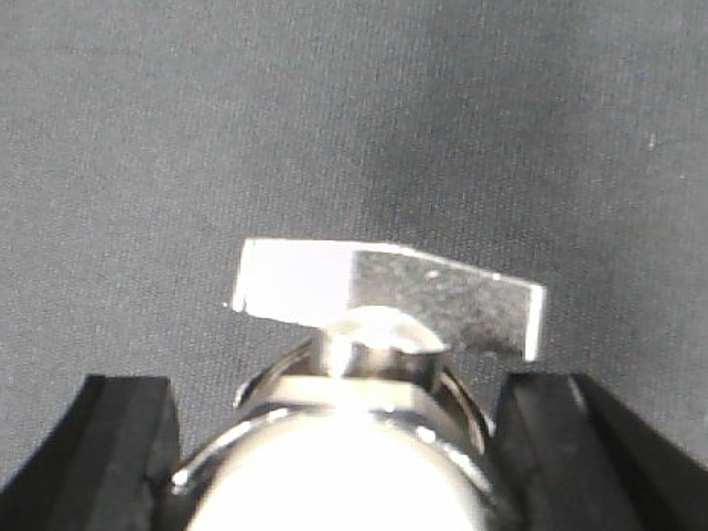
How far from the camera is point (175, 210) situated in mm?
308

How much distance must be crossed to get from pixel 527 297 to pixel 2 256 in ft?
0.864

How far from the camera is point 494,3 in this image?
11.78 inches

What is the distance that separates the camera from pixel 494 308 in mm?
114

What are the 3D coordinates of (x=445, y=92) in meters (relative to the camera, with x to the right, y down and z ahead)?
(0.037, -0.070, 0.300)

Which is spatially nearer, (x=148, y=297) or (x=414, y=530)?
(x=414, y=530)

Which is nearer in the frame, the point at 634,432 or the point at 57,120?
the point at 634,432

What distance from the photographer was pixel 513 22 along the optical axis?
29.8cm

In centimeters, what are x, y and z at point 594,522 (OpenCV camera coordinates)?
(2.5, 2.7, 8.2)

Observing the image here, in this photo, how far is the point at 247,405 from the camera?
0.101 metres

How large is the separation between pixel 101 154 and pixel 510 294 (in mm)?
241

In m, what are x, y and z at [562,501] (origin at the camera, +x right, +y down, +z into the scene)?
(0.023, 0.026, 0.085)

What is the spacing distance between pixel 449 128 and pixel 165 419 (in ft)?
0.725

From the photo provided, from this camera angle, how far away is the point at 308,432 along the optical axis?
0.302 ft

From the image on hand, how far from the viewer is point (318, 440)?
91 mm

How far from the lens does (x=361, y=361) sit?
10.6cm

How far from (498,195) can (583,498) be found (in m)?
0.219

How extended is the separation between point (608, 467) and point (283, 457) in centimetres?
3.8

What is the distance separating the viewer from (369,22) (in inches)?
11.97

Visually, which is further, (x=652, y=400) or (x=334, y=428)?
(x=652, y=400)

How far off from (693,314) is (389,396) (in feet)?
0.722
